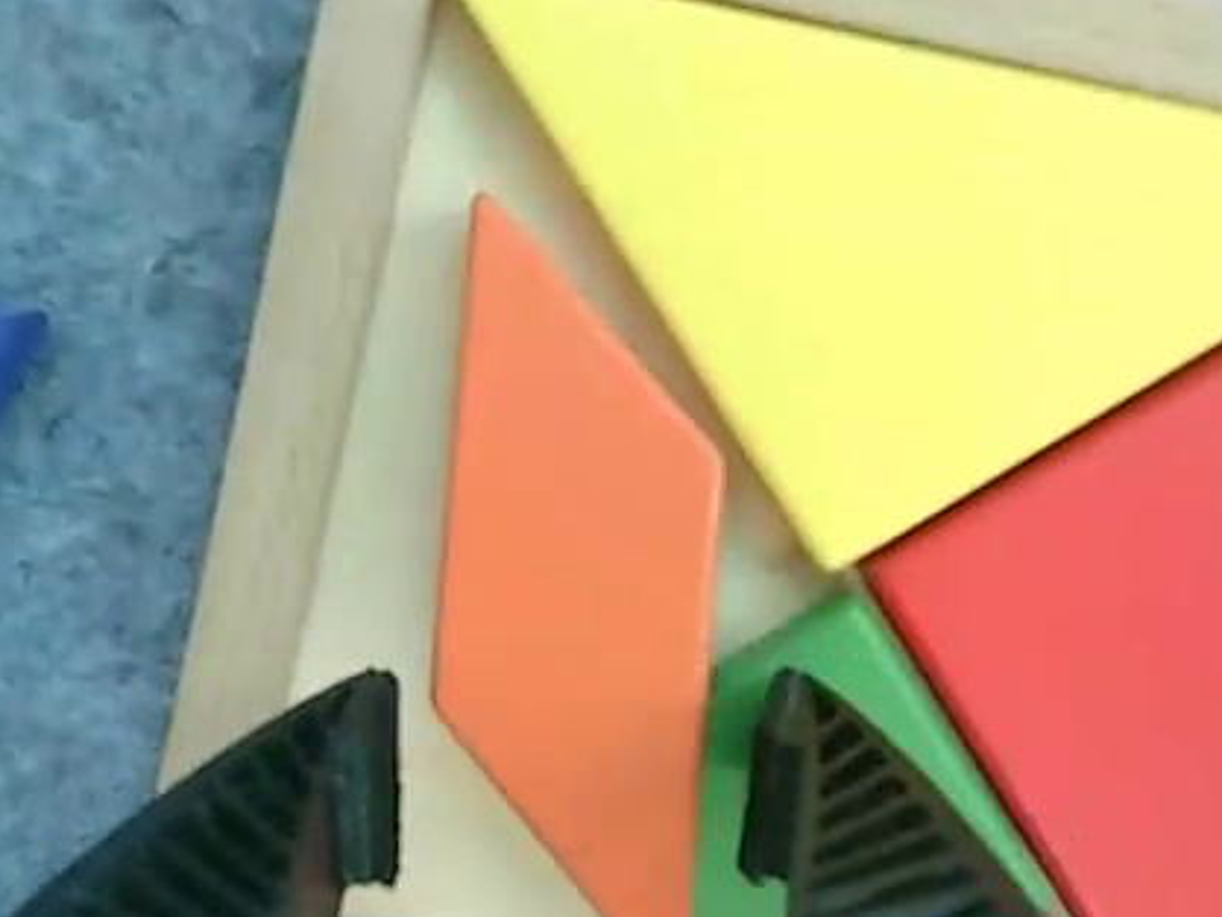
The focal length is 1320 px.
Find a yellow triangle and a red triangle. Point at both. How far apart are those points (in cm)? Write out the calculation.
Yellow triangle: at (901, 259), depth ≈ 12.4 cm
Red triangle: at (1191, 672), depth ≈ 12.4 cm
Difference in the image plane ≈ 4.7 cm
Depth difference = 12.4 - 12.4 = 0.0 cm
Straight-line distance = √(difference in the image plane² + depth difference²) = √(4.7² + 0.0²) = 4.7 cm
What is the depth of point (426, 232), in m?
0.132
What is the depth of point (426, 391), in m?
0.133
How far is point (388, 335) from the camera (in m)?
0.133
